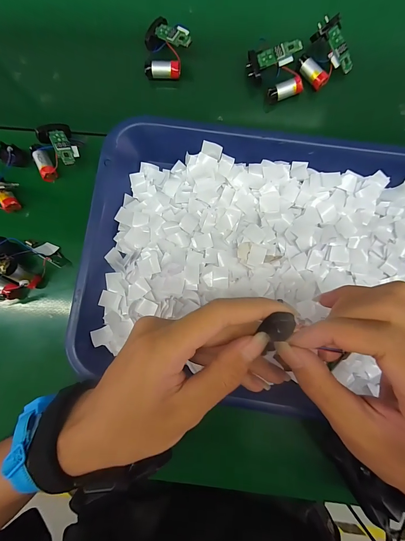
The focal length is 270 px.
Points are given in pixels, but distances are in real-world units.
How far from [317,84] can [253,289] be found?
22.6cm

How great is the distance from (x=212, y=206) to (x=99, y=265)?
12.3cm

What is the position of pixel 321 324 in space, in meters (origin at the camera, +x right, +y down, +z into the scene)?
(0.063, 0.029, 0.143)

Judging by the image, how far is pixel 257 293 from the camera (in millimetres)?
253

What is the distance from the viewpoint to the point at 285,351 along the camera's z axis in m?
0.151

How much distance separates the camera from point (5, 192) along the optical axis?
0.273m

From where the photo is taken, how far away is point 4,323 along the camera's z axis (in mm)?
276

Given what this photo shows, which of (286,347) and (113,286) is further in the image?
(113,286)

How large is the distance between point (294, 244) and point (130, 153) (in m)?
0.185

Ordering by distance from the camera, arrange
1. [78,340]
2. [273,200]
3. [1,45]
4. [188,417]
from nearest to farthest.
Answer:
[188,417] < [78,340] < [273,200] < [1,45]

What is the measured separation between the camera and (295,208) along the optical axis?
270 millimetres

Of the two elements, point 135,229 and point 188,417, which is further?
point 135,229

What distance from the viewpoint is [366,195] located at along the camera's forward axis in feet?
0.861

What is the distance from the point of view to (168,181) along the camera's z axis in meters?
0.274

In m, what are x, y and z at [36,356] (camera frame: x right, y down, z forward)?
(-0.167, 0.086, 0.270)

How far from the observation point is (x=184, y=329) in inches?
5.48

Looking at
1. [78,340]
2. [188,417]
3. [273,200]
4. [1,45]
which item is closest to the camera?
[188,417]

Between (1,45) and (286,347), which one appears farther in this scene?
(1,45)

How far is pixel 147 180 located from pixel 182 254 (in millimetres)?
86

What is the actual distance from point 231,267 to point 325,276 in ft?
0.300

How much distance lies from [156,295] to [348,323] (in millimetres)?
164

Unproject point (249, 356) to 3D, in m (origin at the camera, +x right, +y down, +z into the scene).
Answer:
(0.026, 0.048, 0.150)

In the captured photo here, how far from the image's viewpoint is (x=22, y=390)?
265 mm
